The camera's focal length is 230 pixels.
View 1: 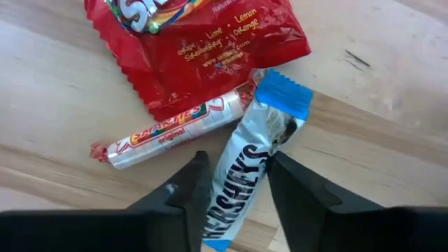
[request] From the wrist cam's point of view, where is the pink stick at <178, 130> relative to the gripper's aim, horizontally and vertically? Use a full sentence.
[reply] The alignment correction needed for the pink stick at <178, 130> in the tool frame is 2.9 centimeters left and 2.0 centimeters up.
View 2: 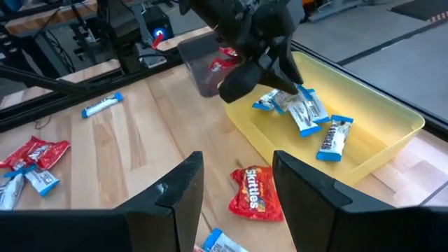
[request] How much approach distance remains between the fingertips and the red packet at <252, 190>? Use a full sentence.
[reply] Depth-wise, along the approach, the red packet at <252, 190> lies in front of the fingers by 15.9 centimeters.
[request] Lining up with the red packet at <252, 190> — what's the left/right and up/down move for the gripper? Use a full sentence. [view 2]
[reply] Aiming the tool tip at the red packet at <252, 190> without moving forward requires 2.9 centimeters right and 13.4 centimeters down.
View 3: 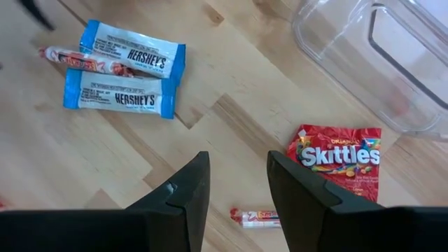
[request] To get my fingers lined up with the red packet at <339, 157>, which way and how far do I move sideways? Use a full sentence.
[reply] The off-center distance of the red packet at <339, 157> from the gripper centerline is 7.8 centimeters right.
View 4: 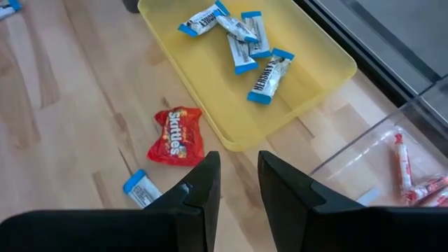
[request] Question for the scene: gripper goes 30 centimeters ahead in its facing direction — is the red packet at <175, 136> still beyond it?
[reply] no
